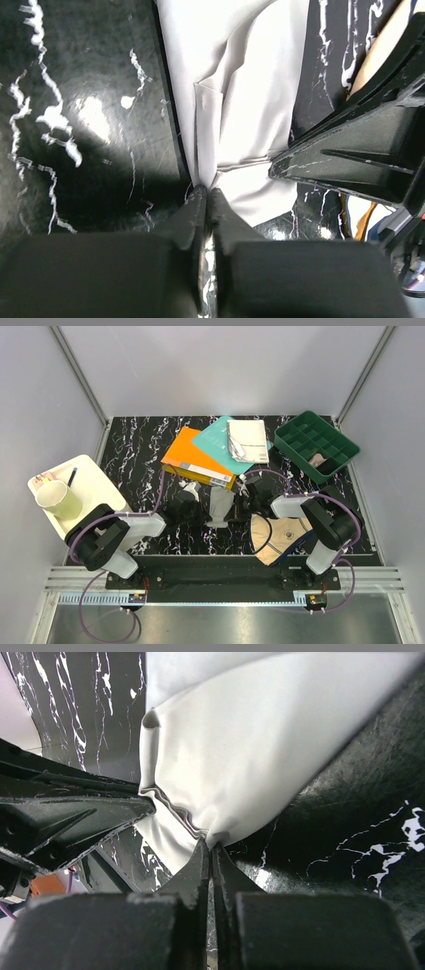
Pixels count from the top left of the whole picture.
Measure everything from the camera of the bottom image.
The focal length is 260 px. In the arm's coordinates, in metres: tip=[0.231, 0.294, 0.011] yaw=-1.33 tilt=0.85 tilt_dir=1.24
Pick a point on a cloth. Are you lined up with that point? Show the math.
Cloth: at (265, 745)
Going straight down, the gripper lands at: (217, 844)
Error right in the image ≈ 0.033 m
Error up in the image ≈ 0.063 m
Image right, in the arm's axes = (cos(yaw), sin(yaw)) = (cos(-1.33), sin(-1.33)) = (0.238, -0.971)
Image up, in the arm's axes = (-sin(yaw), cos(yaw)) = (0.971, 0.238)
Move = error right × image right + error up × image up = 0.033 × (0.238, -0.971) + 0.063 × (0.971, 0.238) = (0.069, -0.017) m
Goal = tip + move = (0.231, 0.294) + (0.069, -0.017) = (0.300, 0.277) m
Length of the move = √(0.069² + (-0.017)²) = 0.071 m
Lined up (within 0.02 m)? 0.071 ≥ 0.02, so no
